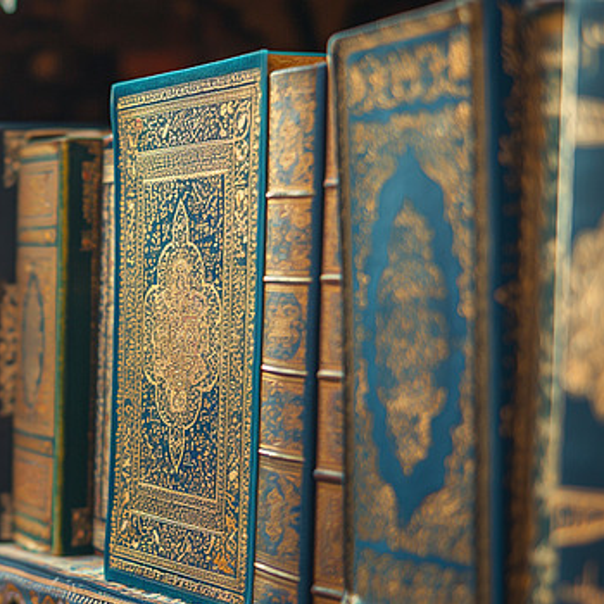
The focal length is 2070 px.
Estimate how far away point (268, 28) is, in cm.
124.9
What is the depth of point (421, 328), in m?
0.802
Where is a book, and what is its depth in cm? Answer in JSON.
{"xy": [330, 402], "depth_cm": 86.6}
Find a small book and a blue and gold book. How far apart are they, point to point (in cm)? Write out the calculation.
Small book: at (188, 327), depth ≈ 94.0 cm
Blue and gold book: at (289, 342), depth ≈ 88.0 cm
Difference across the image ≈ 4.0 cm
Depth difference = 94.0 − 88.0 = 6.0 cm
Distance = √(difference across the image² + depth difference²) = √(4.0² + 6.0²) = 7.2 cm
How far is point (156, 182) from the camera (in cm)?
95.9
